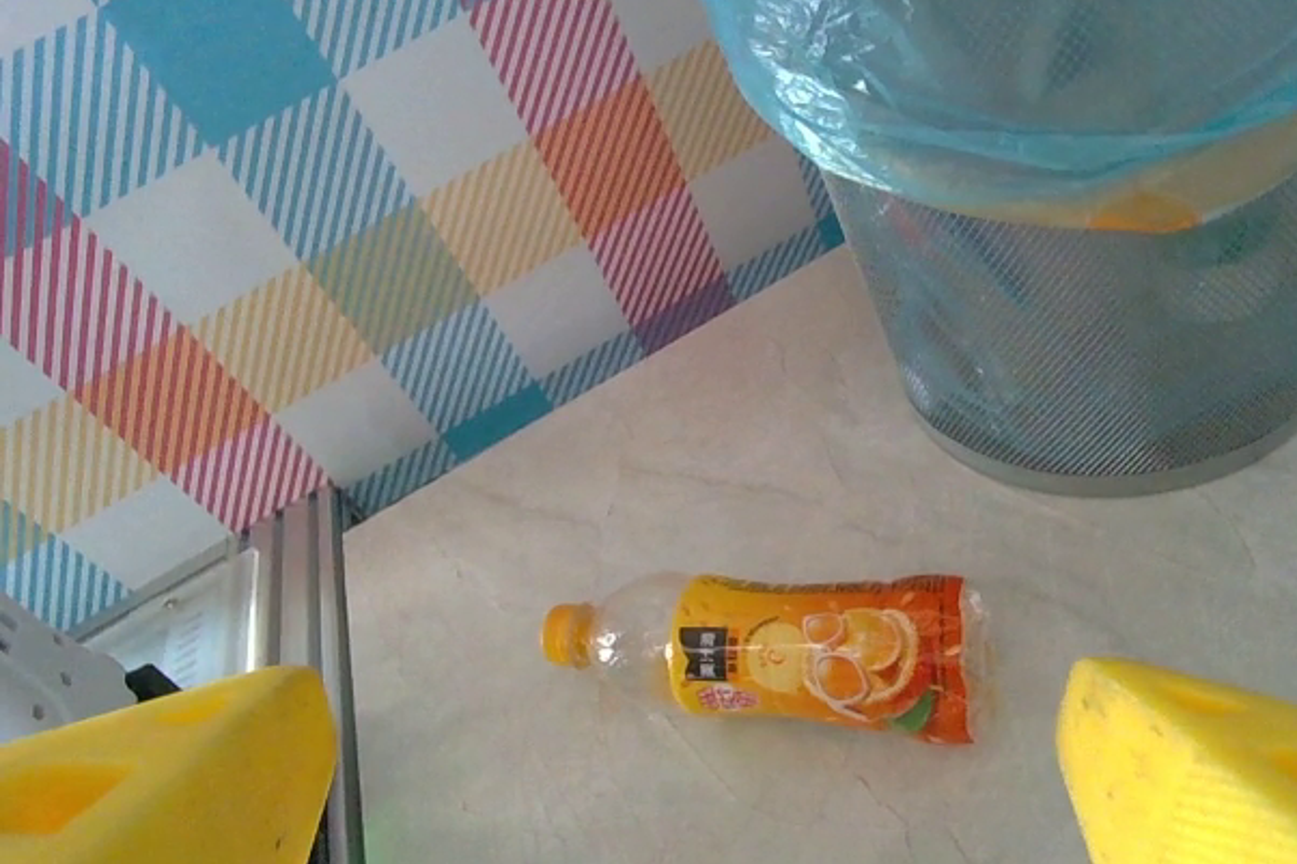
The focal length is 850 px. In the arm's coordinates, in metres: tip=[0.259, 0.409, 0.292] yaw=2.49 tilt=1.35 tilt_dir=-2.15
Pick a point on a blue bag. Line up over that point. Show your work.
Blue bag: pixel (1013, 44)
Going straight down, the gripper lands: below the picture
Gap right in the picture ≈ 0.094 m
Gap up in the picture ≈ 0.205 m
Picture right, in the arm's axes = (cos(yaw), sin(yaw)) = (cos(2.49), sin(2.49)) = (-0.795, 0.606)
Picture up, in the arm's axes = (-sin(yaw), cos(yaw)) = (-0.606, -0.795)
Move = gap right · picture right + gap up · picture up = 0.094 · (-0.795, 0.606) + 0.205 · (-0.606, -0.795) = (-0.199, -0.106) m
Goal = tip + move = (0.259, 0.409) + (-0.199, -0.106) = (0.060, 0.303) m
Distance to move = √((-0.199)² + (-0.106)²) = 0.225 m
Already lined up (within 0.02 m)? 0.225 ≥ 0.02, so no
